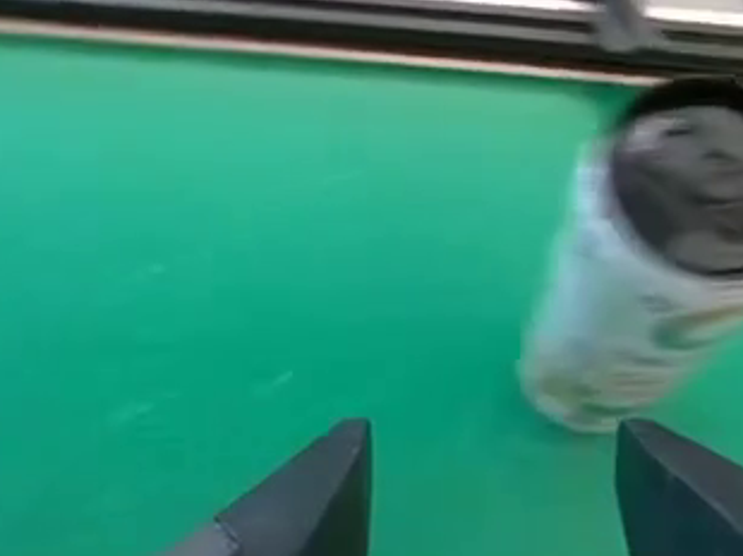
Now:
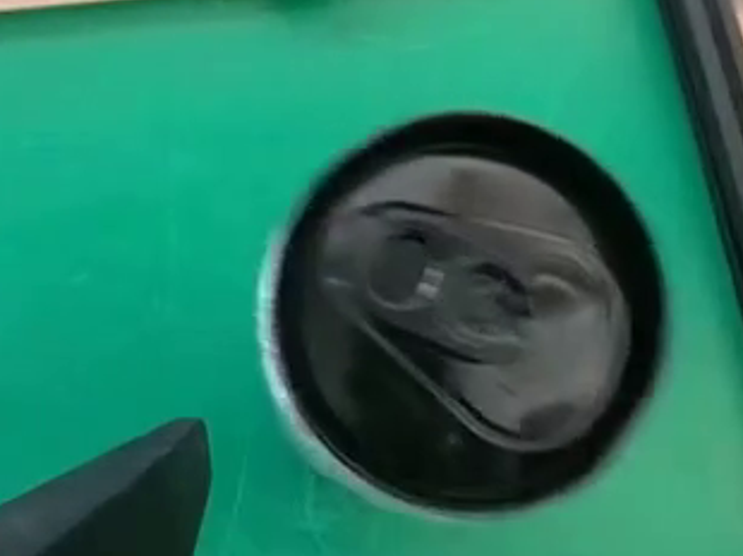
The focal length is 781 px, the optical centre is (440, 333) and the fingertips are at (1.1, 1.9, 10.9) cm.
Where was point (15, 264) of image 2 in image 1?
[363, 226]
